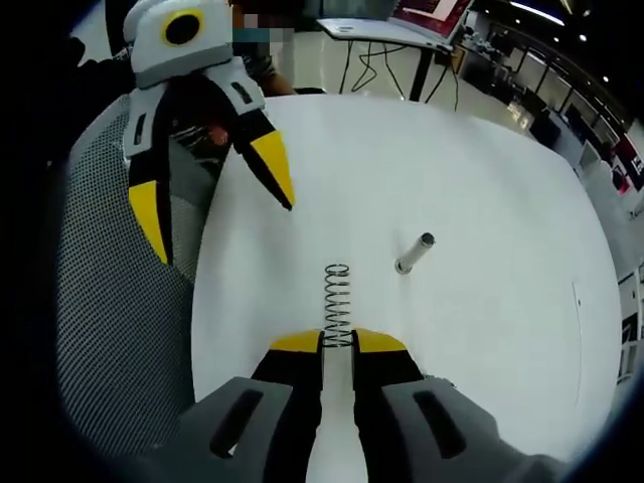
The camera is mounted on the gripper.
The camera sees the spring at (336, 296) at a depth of 7.2 inches.
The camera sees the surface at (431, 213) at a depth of 9.0 inches.
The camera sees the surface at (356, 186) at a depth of 9.6 inches.
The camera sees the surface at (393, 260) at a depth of 7.9 inches.
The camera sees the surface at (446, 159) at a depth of 11.1 inches.
